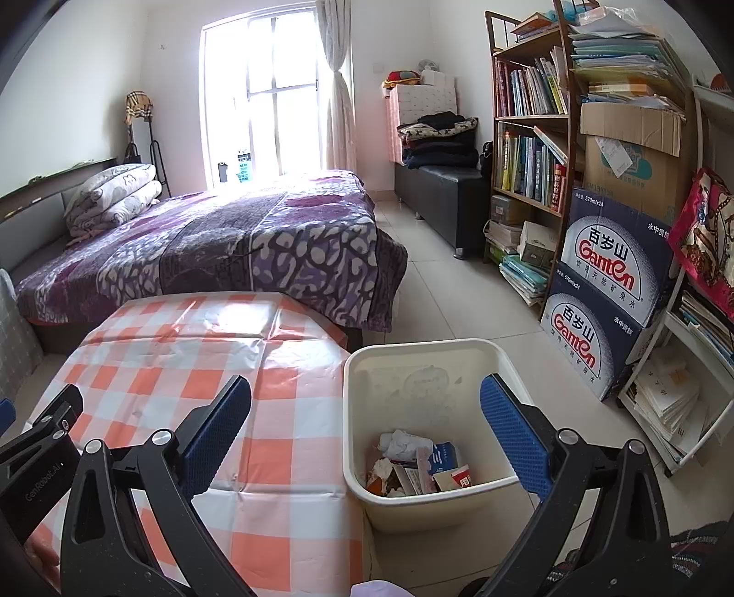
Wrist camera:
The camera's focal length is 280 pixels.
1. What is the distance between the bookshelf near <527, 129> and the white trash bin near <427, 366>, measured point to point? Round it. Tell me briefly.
They're about 0.98 m apart.
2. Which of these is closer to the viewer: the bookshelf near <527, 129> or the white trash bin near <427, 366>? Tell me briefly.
The white trash bin.
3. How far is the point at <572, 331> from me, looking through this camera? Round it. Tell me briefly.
Approximately 0.64 m.
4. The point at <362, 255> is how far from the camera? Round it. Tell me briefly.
Somewhere near 0.58 m.
